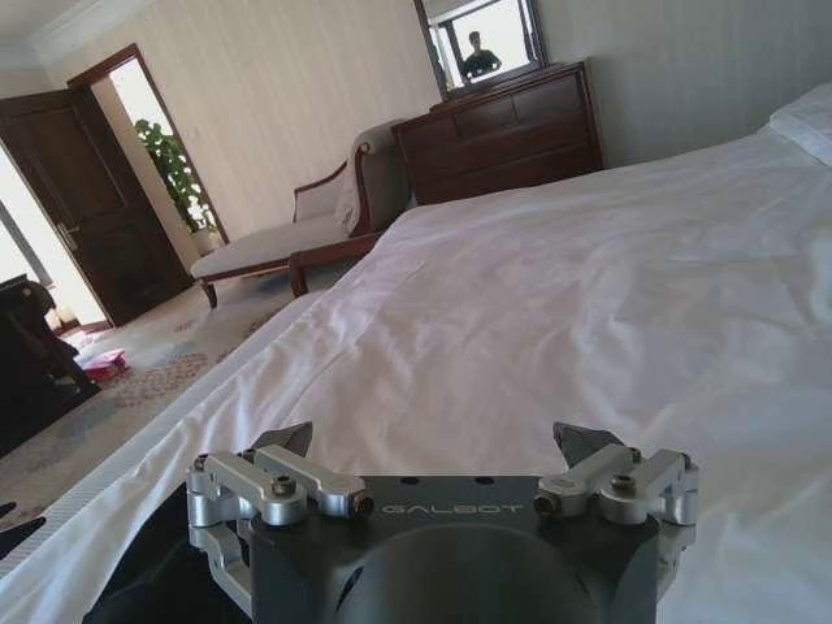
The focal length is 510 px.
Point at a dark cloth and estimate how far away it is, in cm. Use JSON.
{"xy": [481, 64], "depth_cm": 318.3}
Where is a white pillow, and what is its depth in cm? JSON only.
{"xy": [804, 122], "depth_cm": 112.2}
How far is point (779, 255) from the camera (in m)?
0.693
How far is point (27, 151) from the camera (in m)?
4.065
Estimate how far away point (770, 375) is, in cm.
50.4
